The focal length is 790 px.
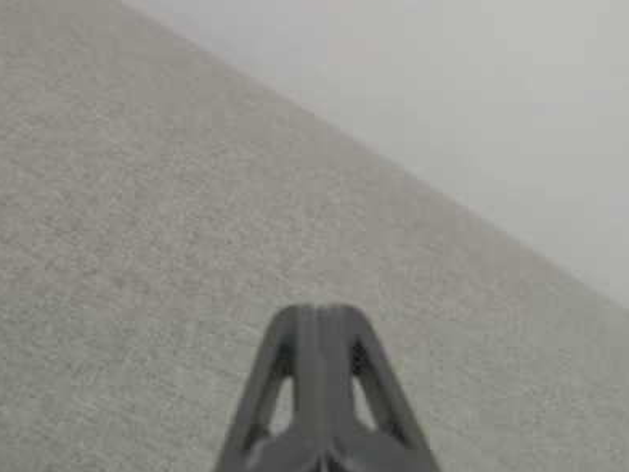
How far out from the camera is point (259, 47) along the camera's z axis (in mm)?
594

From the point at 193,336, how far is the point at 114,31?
0.688 feet

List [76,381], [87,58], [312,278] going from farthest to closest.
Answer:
[87,58] > [312,278] > [76,381]

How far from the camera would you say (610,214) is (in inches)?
25.60

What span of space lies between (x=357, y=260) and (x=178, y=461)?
130 millimetres

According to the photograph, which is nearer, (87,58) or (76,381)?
(76,381)

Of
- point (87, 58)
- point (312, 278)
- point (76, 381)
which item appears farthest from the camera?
point (87, 58)

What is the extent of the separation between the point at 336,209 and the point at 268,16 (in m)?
0.28

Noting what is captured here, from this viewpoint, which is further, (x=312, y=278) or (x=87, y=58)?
(x=87, y=58)

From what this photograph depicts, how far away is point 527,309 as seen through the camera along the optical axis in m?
0.36

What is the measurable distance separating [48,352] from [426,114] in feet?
1.44

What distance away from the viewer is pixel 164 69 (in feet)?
1.27

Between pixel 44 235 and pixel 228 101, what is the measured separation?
6.06 inches

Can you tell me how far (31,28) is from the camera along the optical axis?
14.34 inches

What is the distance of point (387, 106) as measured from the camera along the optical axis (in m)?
0.61

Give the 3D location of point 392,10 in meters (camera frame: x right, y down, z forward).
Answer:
(0.058, -0.167, 0.572)

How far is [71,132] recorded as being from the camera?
1.017 ft

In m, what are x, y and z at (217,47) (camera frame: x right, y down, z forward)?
(-0.073, -0.145, 0.595)

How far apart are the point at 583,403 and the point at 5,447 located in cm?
22.2

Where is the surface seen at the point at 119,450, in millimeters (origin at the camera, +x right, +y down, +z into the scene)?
(-53, 58, 217)

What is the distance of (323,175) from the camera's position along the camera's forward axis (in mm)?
374

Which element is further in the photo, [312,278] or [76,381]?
[312,278]

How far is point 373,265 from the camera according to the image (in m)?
0.33
